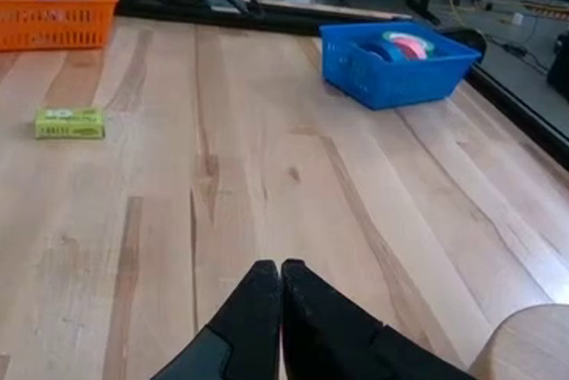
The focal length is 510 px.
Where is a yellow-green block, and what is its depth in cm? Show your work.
Pixel: (61, 124)
Edges: (35, 122), (103, 122)
Size in pixels = 103 - 35 = 68 px
Physical size ~ 5.2 cm
Distance = focal length * physical size / size in pixels = 510 * 5.2 / 68 = 39.0 cm
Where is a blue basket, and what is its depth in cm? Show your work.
Pixel: (388, 85)
Edges: (322, 68), (472, 61)
Size in pixels = sqrt((472 - 322)**2 + (68 - 61)**2) = 150 px
Physical size ~ 15.9 cm
Distance = focal length * physical size / size in pixels = 510 * 15.9 / 150 = 54.1 cm
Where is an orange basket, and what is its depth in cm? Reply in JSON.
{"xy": [22, 22], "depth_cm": 51.5}
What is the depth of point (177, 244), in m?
0.319
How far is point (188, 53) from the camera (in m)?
0.591
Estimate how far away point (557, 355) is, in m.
0.244
